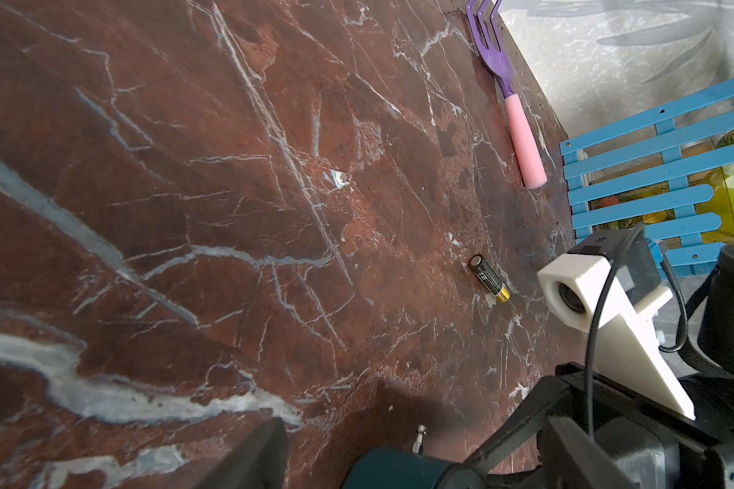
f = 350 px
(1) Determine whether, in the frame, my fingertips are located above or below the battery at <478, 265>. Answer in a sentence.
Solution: In the frame, the fingertips are below the battery at <478, 265>.
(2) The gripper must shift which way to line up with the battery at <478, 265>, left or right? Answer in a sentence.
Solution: Relative to the end effector, the battery at <478, 265> falls on the right.
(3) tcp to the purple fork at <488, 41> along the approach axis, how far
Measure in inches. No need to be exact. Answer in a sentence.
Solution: Only counting the approach direction, the purple fork at <488, 41> is forward of the fingertip plane by 15 in.
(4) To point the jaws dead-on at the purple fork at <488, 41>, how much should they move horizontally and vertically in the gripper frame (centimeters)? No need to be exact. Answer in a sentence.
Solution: The gripper should go 9 cm to the right and 10 cm up.
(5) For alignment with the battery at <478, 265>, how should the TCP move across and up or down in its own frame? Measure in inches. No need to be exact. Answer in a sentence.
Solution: The gripper should go 2 in to the right and 2 in down.
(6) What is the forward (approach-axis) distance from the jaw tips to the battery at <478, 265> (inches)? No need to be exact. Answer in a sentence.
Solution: For the fingertips to be even with the battery at <478, 265>, the arm must advance 7 in.
